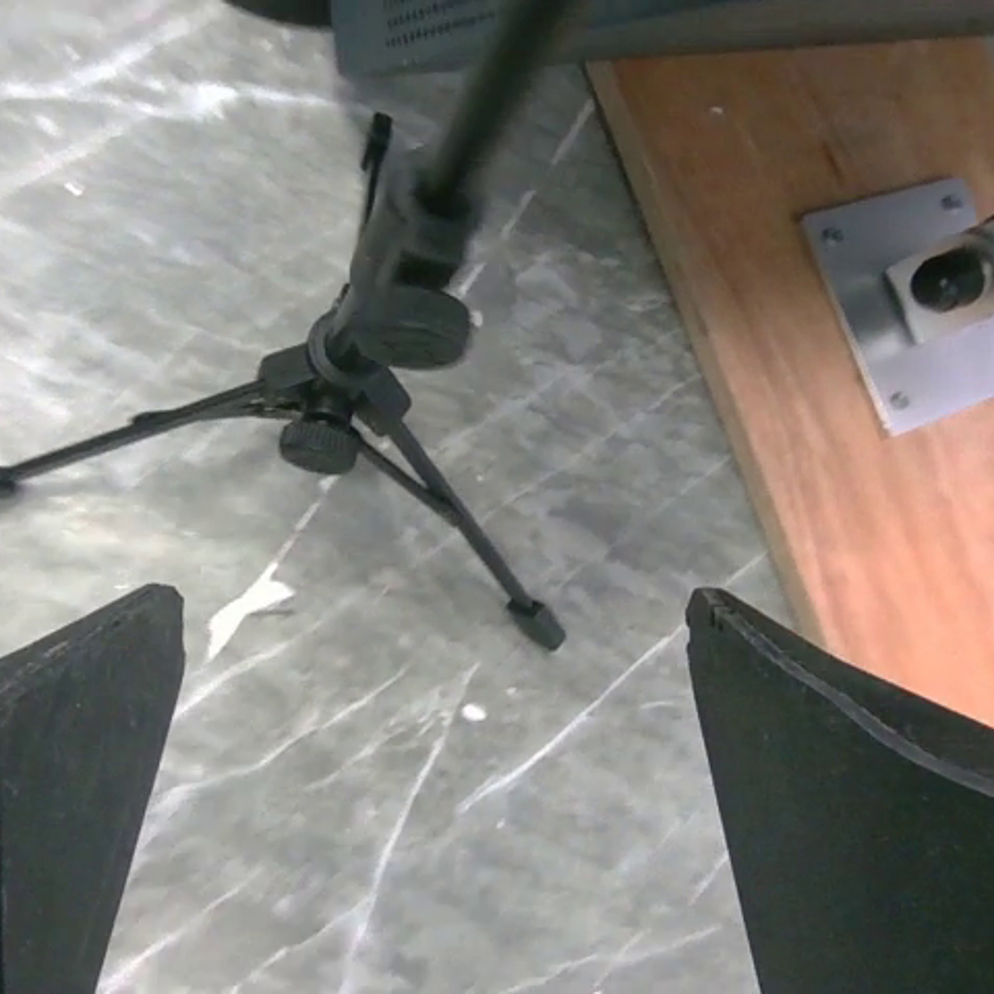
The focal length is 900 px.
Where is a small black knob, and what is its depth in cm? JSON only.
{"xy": [951, 278], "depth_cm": 33.9}
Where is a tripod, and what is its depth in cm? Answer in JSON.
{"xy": [396, 326], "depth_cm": 16.2}
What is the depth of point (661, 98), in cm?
36.5
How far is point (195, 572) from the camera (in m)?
0.287
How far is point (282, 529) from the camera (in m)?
0.298
